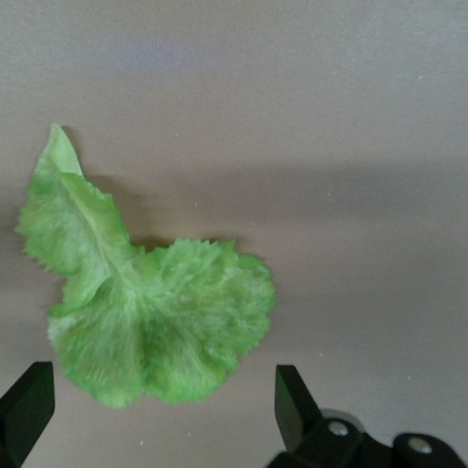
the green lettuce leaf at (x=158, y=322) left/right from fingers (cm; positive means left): +0.8
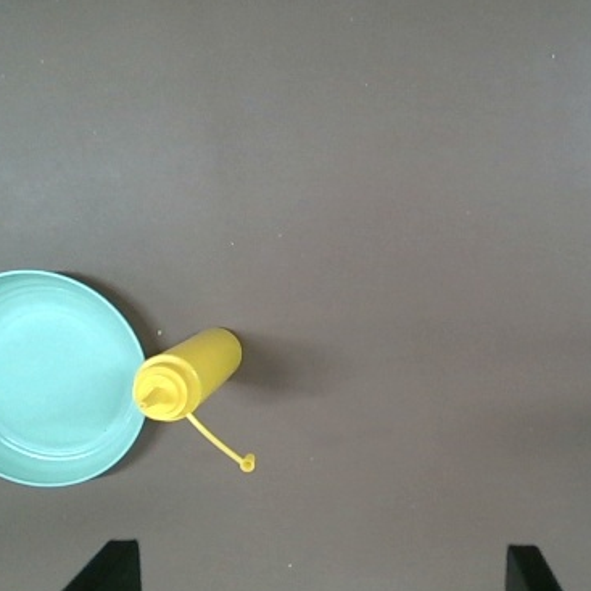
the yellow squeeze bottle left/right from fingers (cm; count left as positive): +11.6
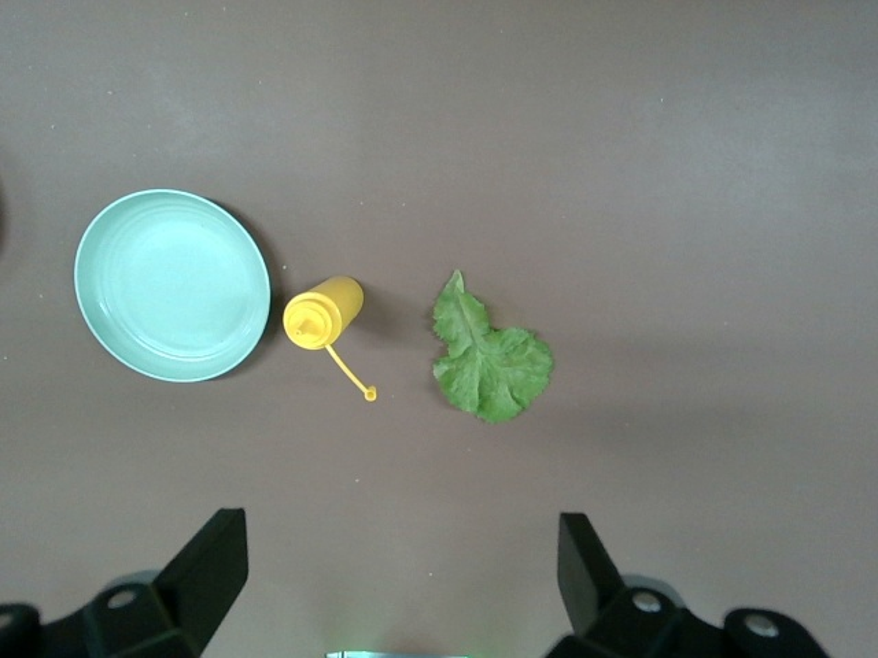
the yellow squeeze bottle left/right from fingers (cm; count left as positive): +8.3
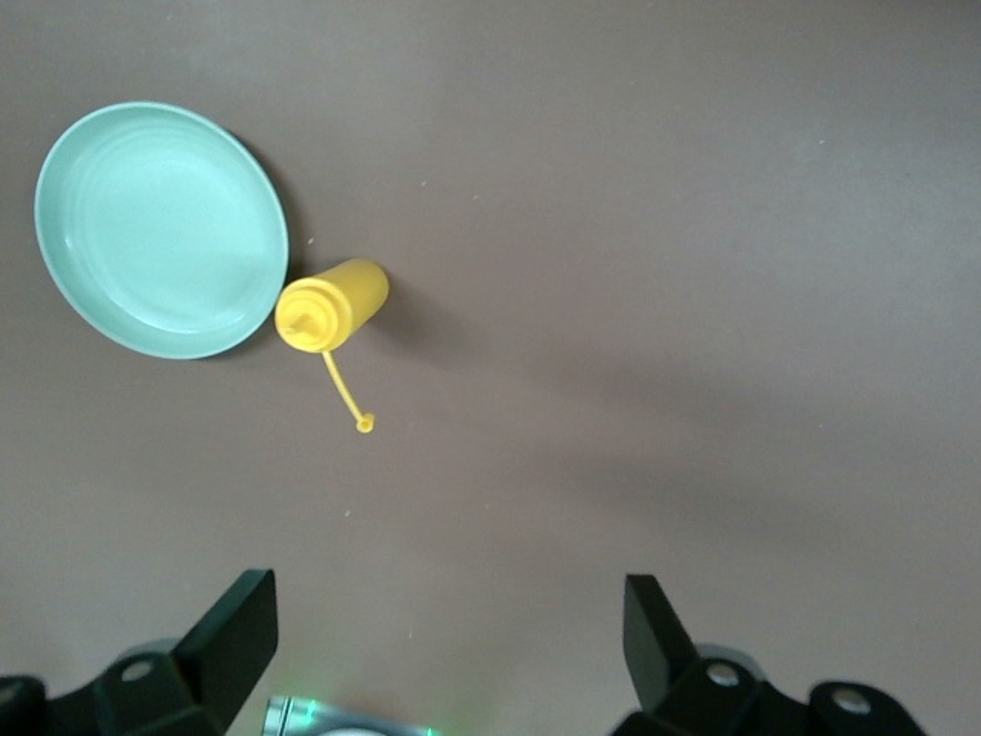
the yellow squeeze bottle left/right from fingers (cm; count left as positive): +9.0
